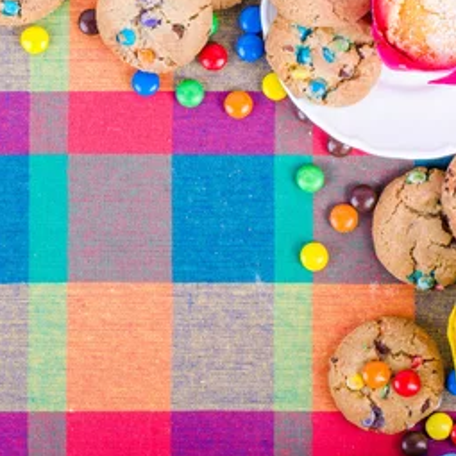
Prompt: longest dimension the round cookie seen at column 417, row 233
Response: 52 millimetres

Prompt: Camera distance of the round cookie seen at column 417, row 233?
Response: 652 millimetres

